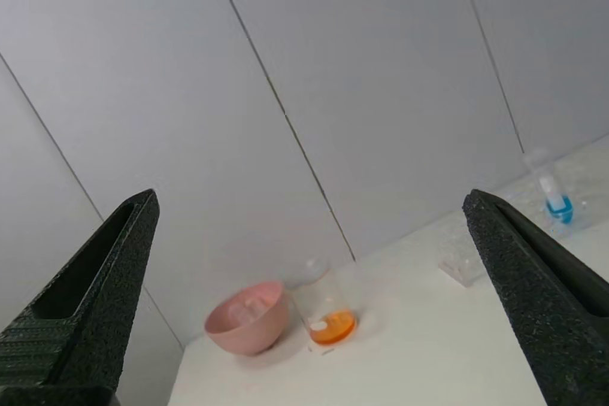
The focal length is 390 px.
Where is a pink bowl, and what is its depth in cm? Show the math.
Location: (244, 339)
Edge pixels: (216, 344), (286, 298)
Span in the image = sqrt((286 - 216)**2 + (344 - 298)**2) = 84 px
Physical span ~ 13.0 cm
Depth = focal length * physical span / span in the image = 390 * 13.0 / 84 = 60.4 cm
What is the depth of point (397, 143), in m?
0.74
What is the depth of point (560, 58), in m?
0.72
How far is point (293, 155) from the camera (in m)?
0.73
